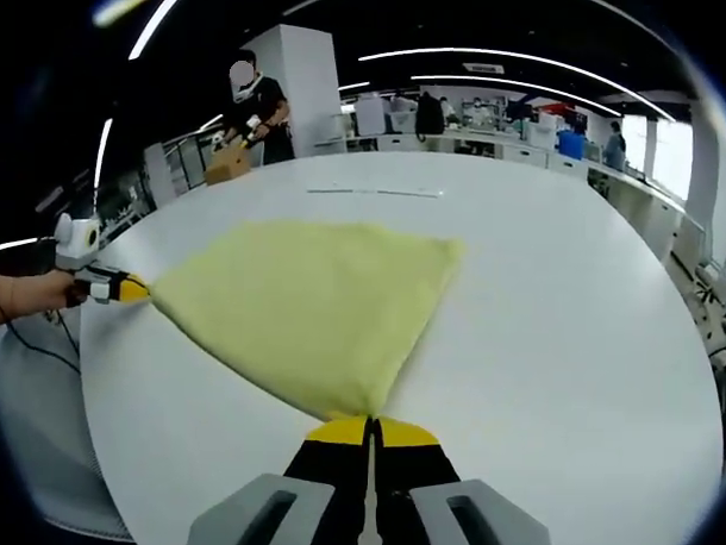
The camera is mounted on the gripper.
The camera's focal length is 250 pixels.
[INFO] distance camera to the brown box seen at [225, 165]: 107.8 cm
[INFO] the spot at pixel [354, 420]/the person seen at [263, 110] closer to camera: The spot at pixel [354, 420]
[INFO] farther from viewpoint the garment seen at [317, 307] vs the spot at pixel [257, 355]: The garment seen at [317, 307]
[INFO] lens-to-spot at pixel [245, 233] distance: 34.6 cm
